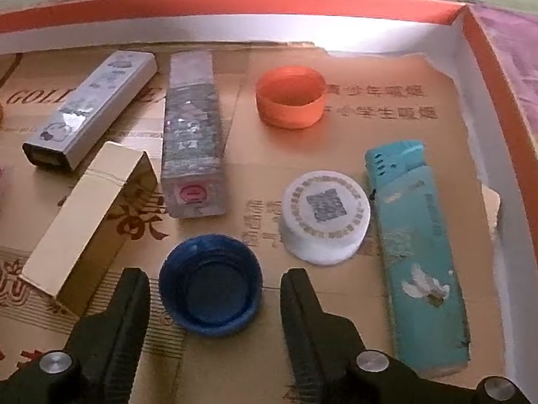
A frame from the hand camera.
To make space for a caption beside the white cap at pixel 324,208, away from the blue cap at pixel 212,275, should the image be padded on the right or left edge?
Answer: right
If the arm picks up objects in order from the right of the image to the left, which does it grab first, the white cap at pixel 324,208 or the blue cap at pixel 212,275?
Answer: the white cap
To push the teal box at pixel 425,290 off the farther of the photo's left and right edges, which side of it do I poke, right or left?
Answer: right
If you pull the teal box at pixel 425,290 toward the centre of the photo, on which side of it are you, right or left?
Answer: left
